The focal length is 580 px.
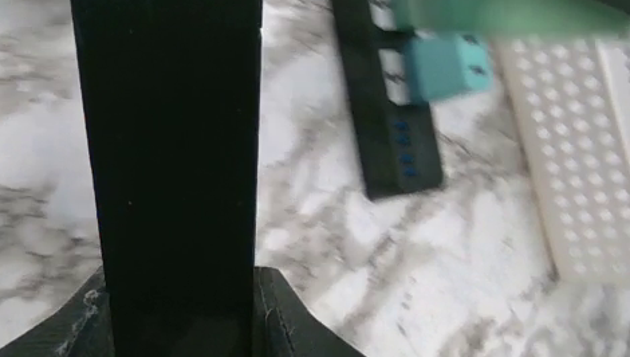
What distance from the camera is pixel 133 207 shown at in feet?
0.343

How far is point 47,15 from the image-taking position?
27.4 centimetres

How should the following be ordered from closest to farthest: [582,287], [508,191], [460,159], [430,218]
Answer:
[430,218] → [460,159] → [508,191] → [582,287]

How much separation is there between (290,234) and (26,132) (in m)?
0.166

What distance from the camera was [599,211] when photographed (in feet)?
1.653

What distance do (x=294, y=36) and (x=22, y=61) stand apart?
17.6cm

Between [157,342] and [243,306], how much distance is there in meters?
0.021

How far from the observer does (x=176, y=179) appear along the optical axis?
4.08 inches

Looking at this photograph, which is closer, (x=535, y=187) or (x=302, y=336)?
(x=302, y=336)

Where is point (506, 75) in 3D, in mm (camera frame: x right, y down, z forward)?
(160, -87, 534)

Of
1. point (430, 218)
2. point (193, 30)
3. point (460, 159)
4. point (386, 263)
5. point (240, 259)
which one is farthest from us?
point (460, 159)

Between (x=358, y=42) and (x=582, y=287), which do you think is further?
(x=582, y=287)

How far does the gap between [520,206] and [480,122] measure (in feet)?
0.272

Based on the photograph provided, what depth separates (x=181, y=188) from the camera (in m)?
0.105

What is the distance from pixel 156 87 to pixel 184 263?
0.037 m

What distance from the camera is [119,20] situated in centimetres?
8.8

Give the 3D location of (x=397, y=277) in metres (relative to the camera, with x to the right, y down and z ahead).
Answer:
(0.056, 0.069, 0.416)

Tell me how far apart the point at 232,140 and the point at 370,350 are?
0.316 m

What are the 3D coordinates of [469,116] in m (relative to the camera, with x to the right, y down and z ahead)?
(0.122, -0.050, 0.497)

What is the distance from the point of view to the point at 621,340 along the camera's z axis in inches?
24.27

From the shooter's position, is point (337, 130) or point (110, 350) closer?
point (110, 350)

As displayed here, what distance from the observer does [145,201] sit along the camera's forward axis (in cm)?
10.5

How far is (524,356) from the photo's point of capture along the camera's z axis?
50.6cm
